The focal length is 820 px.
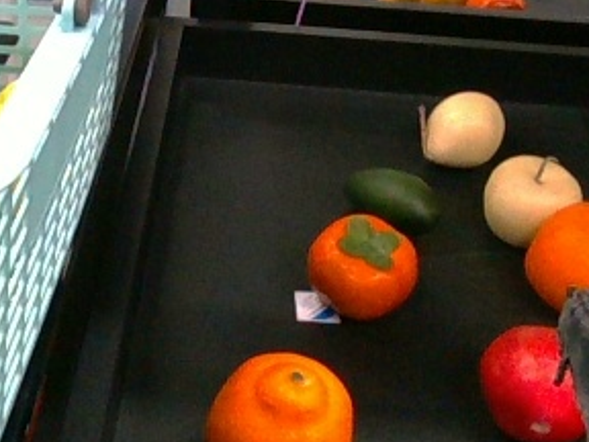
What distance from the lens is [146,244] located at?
26.78 inches

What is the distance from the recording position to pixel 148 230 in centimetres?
69.0

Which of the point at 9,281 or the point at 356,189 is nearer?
the point at 9,281

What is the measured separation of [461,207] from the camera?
0.835m

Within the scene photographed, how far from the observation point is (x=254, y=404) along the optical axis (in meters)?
0.508

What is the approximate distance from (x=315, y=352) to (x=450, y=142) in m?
0.311

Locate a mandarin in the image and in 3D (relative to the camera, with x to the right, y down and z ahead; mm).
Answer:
(281, 428), at (-10, 122, 501)

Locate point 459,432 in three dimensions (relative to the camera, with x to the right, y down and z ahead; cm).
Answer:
(11.2, 14.7, 61.5)

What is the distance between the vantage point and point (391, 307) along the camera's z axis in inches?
26.69

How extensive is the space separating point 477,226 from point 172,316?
0.317m

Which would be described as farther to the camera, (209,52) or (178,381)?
(209,52)

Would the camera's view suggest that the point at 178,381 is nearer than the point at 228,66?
Yes

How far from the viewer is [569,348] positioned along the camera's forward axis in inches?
4.33

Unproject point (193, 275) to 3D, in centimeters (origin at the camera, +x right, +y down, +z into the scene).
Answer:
(-8.8, 4.6, 70.5)

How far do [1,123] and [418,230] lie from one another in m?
0.571

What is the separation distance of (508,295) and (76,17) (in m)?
0.540

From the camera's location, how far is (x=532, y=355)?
595mm

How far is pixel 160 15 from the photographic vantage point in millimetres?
944
